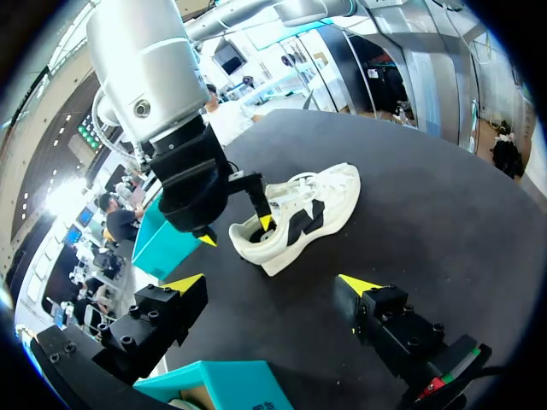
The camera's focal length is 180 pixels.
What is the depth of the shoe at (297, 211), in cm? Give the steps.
Physical size ~ 12.4 cm
Edge pixels: (278, 183), (316, 238)
Size in pixels = sqrt((316 - 278)**2 + (238 - 183)**2) = 67 px
Depth = focal length * physical size / size in pixels = 180 * 12.4 / 67 = 33.3 cm
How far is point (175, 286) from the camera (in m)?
0.08
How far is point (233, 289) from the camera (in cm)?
37.4
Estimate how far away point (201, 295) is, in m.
0.10
